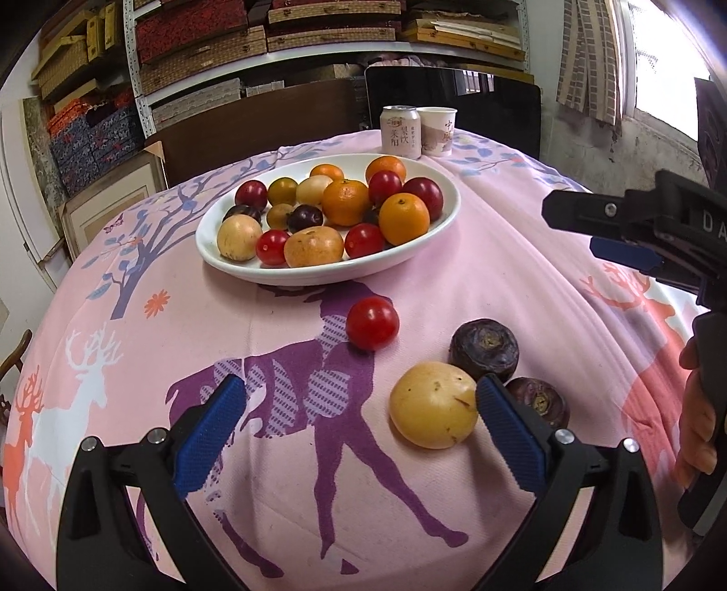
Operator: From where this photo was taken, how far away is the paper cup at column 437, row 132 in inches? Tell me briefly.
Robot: About 15.2in.
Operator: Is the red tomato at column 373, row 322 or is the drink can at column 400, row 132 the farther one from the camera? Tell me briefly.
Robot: Farther: the drink can
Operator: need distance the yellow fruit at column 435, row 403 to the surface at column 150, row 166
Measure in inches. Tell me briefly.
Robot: It comes to 48.9in.
